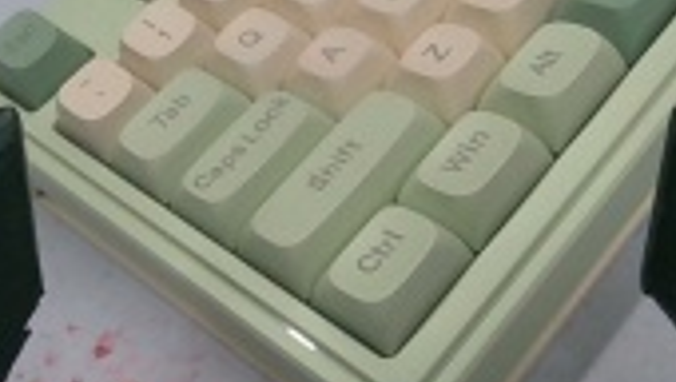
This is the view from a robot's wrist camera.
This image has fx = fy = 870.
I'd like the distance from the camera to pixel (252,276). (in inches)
6.0
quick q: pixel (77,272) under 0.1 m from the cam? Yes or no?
no
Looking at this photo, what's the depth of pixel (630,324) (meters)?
0.152
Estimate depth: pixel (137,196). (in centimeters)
16.8
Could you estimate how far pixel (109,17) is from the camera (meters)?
0.202
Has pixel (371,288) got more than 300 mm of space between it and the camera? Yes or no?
no
